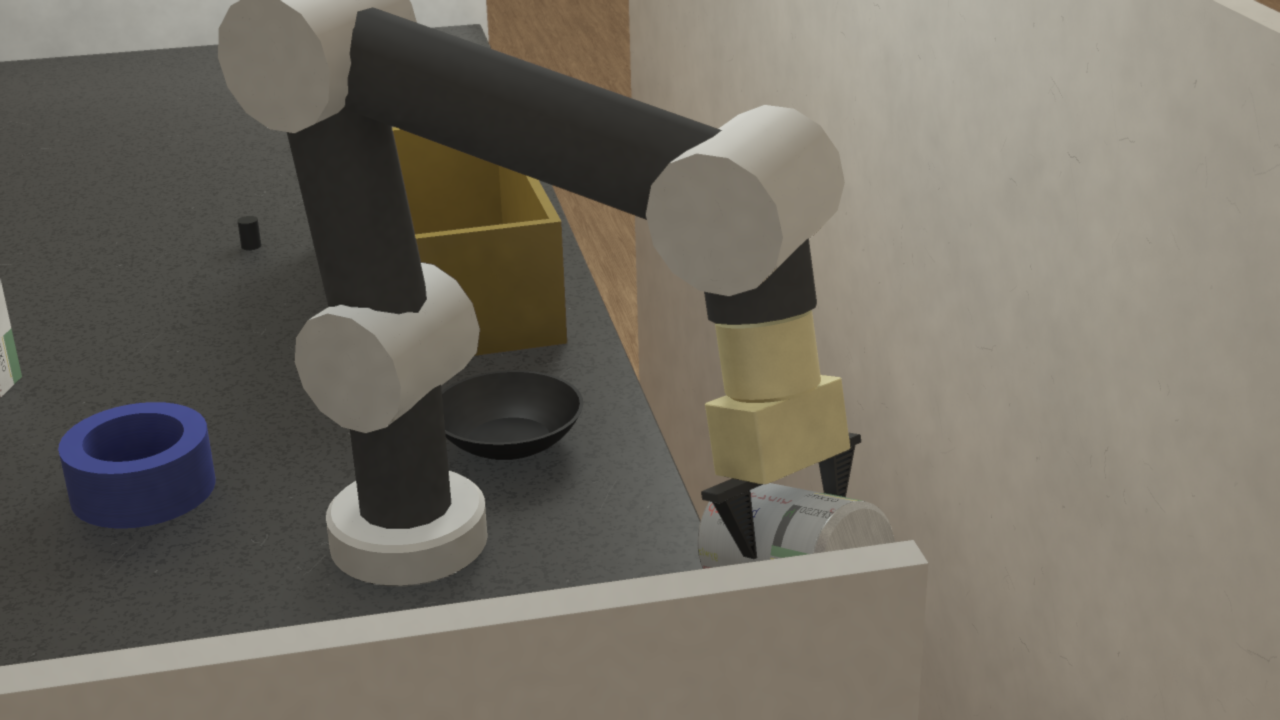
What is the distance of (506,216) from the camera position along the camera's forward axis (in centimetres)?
170.7

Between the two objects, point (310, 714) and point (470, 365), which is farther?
point (470, 365)

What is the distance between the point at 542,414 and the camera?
1.36m

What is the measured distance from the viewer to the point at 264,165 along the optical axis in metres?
1.93

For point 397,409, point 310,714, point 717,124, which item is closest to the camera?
point 310,714

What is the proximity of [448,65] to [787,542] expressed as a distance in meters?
0.35

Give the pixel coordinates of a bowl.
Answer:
(509, 413)

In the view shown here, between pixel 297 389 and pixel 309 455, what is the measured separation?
119mm

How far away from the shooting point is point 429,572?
3.784 ft

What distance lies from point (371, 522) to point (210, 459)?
186 millimetres

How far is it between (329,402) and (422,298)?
0.10 m

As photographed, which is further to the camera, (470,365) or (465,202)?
(465,202)

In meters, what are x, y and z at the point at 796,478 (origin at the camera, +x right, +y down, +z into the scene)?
(0.176, 0.134, 1.848)

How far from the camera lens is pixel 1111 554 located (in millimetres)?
1075

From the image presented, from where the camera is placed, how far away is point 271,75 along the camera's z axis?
1016mm

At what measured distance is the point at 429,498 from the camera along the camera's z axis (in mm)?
1159

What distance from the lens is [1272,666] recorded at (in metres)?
0.89

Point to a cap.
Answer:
(249,233)

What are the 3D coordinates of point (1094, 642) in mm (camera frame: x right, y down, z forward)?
(309, 192, 1116)
